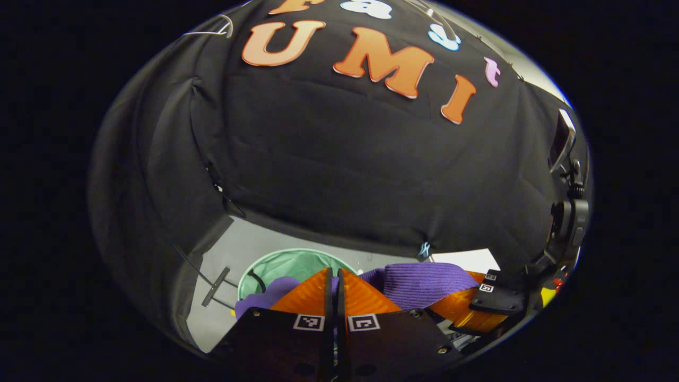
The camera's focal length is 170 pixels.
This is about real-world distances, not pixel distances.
For the log: distance between pixel [252, 216] and pixel [465, 216]?
approximately 107.8cm
Which has the larger depth value, pixel [477, 211] or pixel [356, 98]?
pixel [477, 211]
Is pixel [252, 216] set back farther from the camera than pixel [296, 67]?
yep
At what distance from the camera does pixel [465, 216] appear?
approximately 69.8cm
What's the camera depth reading for pixel [364, 248]?
approximately 80.8cm
